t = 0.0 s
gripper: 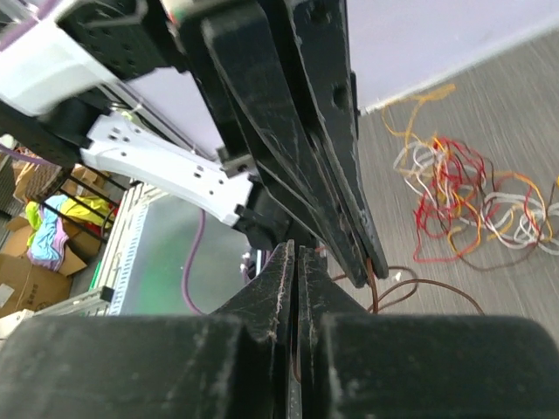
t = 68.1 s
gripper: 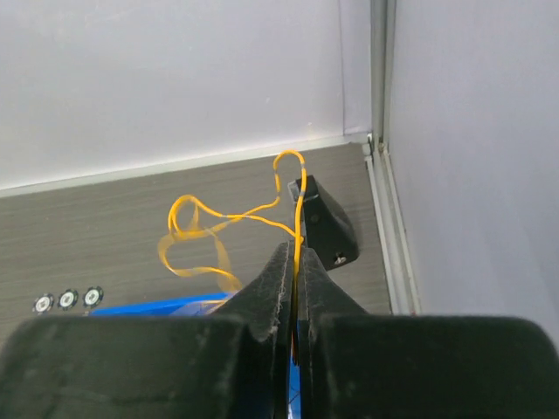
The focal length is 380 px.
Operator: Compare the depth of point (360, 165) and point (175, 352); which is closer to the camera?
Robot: Point (175, 352) is nearer the lens.
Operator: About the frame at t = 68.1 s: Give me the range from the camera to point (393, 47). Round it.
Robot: The depth is 55 cm.
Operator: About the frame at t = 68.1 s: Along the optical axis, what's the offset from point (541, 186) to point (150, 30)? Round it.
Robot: Roughly 37 cm farther from the camera.
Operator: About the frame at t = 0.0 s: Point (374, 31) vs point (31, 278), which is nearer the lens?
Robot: Point (374, 31) is in front.
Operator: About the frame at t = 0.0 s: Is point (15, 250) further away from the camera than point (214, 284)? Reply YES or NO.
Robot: YES.
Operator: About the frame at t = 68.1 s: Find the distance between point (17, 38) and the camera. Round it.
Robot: It's 58 cm away.
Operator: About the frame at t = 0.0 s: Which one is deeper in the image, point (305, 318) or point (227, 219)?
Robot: That would be point (227, 219).
